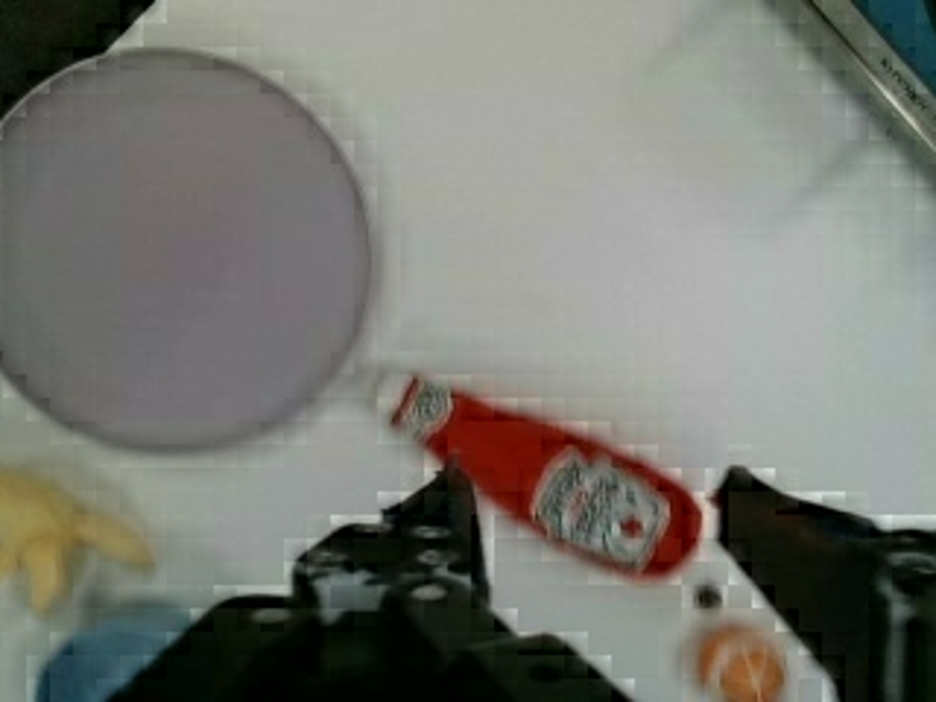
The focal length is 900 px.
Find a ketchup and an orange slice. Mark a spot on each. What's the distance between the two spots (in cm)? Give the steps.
Ketchup: at (545, 475), depth ≈ 51.4 cm
Orange slice: at (738, 662), depth ≈ 53.7 cm
Offset in the image plane ≈ 16.4 cm
Depth offset = 53.7 − 51.4 = 2.3 cm
Straight-line distance = √(offset in the image plane² + depth offset²) = √(16.4² + 2.3²) = 16.6 cm
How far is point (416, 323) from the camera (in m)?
0.55
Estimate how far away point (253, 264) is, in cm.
52.2
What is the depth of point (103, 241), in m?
0.51
